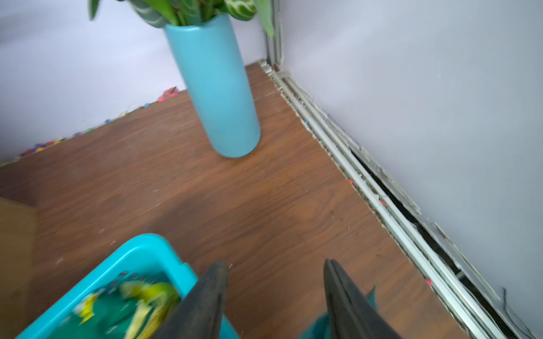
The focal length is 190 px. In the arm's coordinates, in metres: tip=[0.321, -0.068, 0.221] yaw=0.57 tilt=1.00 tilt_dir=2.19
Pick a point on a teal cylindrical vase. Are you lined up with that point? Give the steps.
Teal cylindrical vase: at (215, 88)
Spot straight below the gripper: (282, 281)
Error right in the image ≈ -0.082 m
Error up in the image ≈ 0.205 m
Image right, in the arm's axes = (cos(yaw), sin(yaw)) = (cos(0.57), sin(0.57)) = (0.842, 0.540)
Image up, in the arm's axes = (-sin(yaw), cos(yaw)) = (-0.540, 0.842)
Move = error right · image right + error up · image up = -0.082 · (0.842, 0.540) + 0.205 · (-0.540, 0.842) = (-0.180, 0.128) m
Target = tip + move = (0.321, -0.068) + (-0.180, 0.128) = (0.141, 0.060) m
Distance to move = √((-0.180)² + 0.128²) = 0.221 m
Lined up (within 0.02 m)? 0.221 ≥ 0.02, so no
